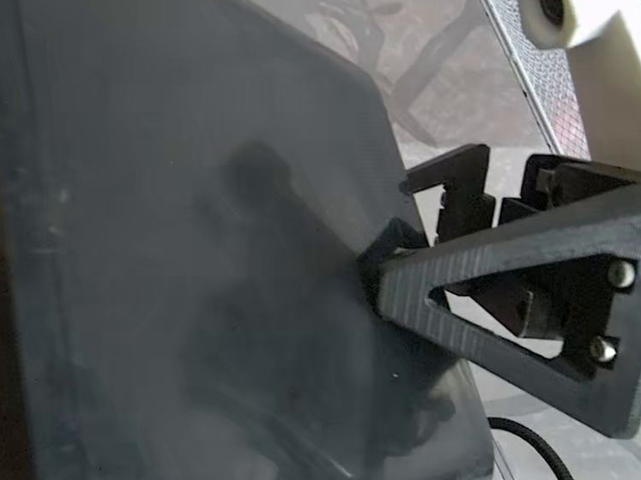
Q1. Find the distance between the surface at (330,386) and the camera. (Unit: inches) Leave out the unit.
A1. 6.1

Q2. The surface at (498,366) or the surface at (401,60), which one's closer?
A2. surface at (498,366)

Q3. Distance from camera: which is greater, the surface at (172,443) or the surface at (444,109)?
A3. surface at (444,109)

